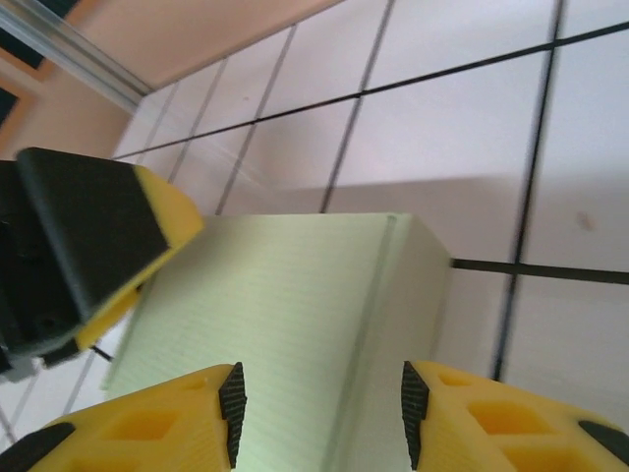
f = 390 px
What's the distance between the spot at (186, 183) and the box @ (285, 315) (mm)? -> 228 mm.
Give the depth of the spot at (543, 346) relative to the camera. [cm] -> 12.1 cm.
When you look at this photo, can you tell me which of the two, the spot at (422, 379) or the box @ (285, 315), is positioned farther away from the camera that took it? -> The box @ (285, 315).
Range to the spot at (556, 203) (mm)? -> 135 mm.
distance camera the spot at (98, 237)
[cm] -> 13.0 cm.
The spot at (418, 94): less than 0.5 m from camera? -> Yes.
